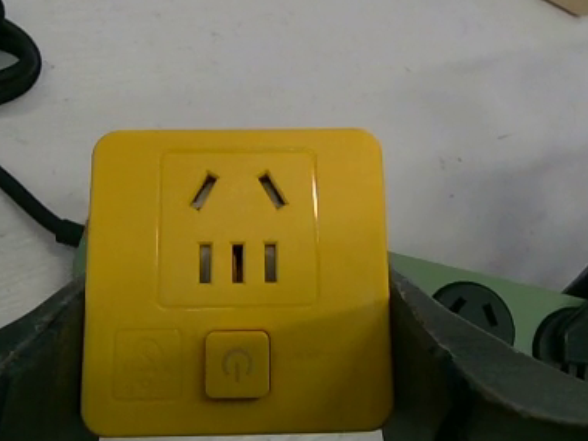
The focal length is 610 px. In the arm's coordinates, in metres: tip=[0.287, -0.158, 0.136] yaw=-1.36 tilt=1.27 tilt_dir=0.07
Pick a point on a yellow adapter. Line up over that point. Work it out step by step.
Yellow adapter: at (237, 273)
Spot straight below the gripper: (247, 268)
Offset right in the picture: about -0.014 m
Offset up in the picture: about -0.008 m
Picture right, in the arm's axes = (cos(yaw), sin(yaw)) = (cos(-1.36), sin(-1.36)) = (0.209, -0.978)
Picture up, in the arm's axes = (-sin(yaw), cos(yaw)) = (0.978, 0.209)
Move = offset right * picture right + offset up * picture up = -0.014 * (0.209, -0.978) + (-0.008) * (0.978, 0.209) = (-0.011, 0.012) m
Goal = tip + move = (0.287, -0.158) + (-0.011, 0.012) = (0.276, -0.146) m
Distance to move = sqrt((-0.011)^2 + 0.012^2) = 0.016 m
Lined up already (within 0.02 m)? 0.016 < 0.02, so yes
